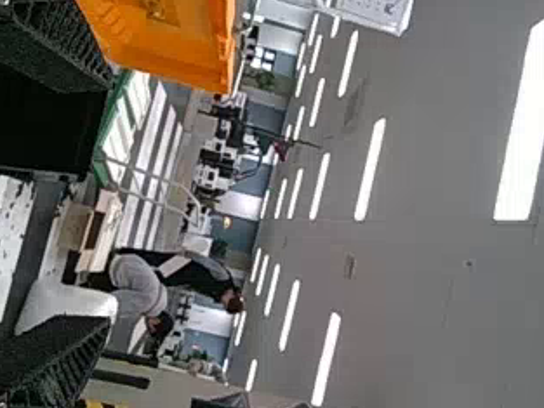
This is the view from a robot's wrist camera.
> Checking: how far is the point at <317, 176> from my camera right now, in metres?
Maybe 7.853 metres.
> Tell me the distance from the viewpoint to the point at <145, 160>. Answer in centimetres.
About 442.7 centimetres from the camera.
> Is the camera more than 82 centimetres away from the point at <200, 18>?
Nope
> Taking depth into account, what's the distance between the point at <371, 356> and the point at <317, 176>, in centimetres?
~478.5 centimetres
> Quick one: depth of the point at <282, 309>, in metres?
7.600 metres.
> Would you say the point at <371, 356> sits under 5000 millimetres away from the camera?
Yep
